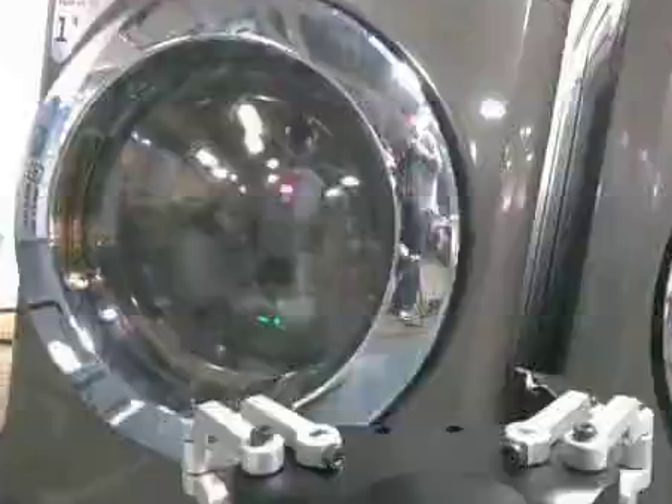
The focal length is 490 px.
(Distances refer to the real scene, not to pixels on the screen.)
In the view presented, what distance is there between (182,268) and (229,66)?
10.02 inches

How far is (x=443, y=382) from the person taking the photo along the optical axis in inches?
20.84

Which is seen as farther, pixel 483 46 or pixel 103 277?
pixel 103 277

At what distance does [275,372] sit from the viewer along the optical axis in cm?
61.9

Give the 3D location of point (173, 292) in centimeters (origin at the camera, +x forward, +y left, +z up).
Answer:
(65.8, 20.8, -5.2)

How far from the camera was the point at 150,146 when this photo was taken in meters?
0.651

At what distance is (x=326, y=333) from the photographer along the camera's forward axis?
23.38 inches

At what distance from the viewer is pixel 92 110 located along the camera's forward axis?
631 mm

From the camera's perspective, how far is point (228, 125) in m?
0.618

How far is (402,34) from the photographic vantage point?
521 millimetres

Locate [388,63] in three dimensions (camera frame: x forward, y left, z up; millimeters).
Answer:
(515, -56, 196)

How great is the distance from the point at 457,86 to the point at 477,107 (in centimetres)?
3.1

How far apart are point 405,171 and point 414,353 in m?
0.194

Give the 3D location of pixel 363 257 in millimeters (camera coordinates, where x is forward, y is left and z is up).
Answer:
(574, -33, -7)

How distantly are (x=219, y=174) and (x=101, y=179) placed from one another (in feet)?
0.545

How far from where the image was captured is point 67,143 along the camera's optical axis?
0.637m

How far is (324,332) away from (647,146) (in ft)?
1.332

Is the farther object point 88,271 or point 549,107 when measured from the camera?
point 88,271

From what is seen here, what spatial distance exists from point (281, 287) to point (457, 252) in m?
0.220

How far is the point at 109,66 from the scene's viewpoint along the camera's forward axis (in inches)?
24.06
